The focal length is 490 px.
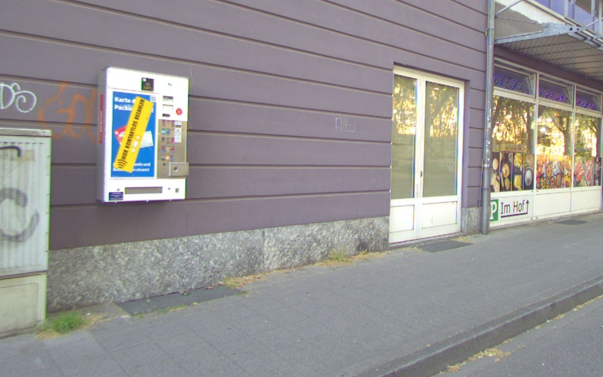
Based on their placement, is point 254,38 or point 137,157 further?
point 254,38

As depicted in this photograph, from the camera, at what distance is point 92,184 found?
4.10 m

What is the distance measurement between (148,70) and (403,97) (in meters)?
3.91

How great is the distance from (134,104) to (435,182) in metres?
4.88

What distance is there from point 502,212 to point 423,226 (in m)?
2.38

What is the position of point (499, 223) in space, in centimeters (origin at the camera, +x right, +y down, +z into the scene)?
(359, 62, 862)

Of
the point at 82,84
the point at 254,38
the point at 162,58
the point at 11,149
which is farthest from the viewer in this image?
the point at 254,38

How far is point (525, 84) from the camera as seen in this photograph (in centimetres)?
954

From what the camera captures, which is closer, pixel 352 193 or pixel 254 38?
pixel 254 38

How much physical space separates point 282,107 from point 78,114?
2.04m

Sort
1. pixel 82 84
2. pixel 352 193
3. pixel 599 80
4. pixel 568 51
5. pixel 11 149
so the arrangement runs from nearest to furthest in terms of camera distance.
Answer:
pixel 11 149
pixel 82 84
pixel 352 193
pixel 568 51
pixel 599 80

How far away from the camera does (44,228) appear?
3.59 m

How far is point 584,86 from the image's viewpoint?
38.2 feet

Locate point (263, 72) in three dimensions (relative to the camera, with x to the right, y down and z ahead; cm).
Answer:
(-39, -118, 510)

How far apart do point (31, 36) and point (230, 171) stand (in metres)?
2.00

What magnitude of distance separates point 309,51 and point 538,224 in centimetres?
614

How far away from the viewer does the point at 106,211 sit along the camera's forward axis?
4172 millimetres

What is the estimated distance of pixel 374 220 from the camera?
6.29 meters

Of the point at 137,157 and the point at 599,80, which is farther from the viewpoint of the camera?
the point at 599,80

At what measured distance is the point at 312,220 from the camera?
18.5 feet

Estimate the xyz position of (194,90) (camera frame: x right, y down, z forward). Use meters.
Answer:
(-1.00, -0.89, 4.60)

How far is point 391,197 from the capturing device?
6491 millimetres

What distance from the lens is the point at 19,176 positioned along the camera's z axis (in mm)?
3470
